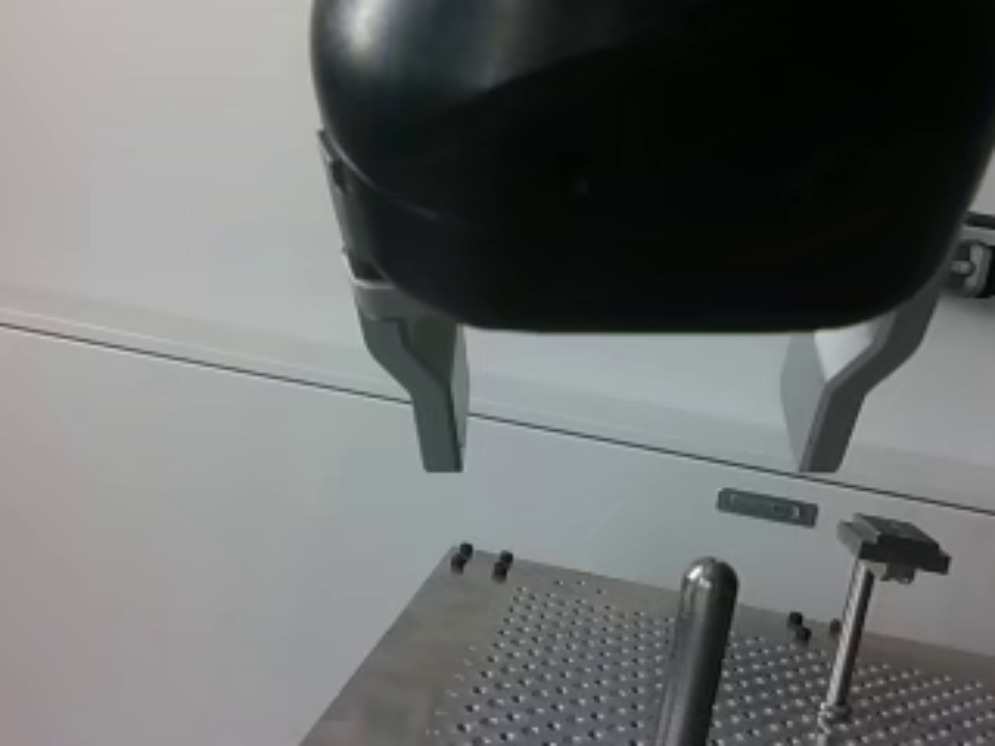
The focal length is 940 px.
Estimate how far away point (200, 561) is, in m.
1.216
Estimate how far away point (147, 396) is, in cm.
118.7
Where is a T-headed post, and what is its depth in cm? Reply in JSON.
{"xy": [890, 551], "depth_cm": 46.4}
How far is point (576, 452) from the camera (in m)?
1.142
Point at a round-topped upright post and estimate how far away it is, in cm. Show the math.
Position in the image: (701, 623)
Edge pixels: (671, 648), (723, 659)
Span in pixels = √((723 - 671)² + (659 - 648)²) = 53 px
Actual span ≈ 1.1 cm
Depth = focal length × actual span / span in pixels = 940 × 1.1 / 53 = 19.5 cm
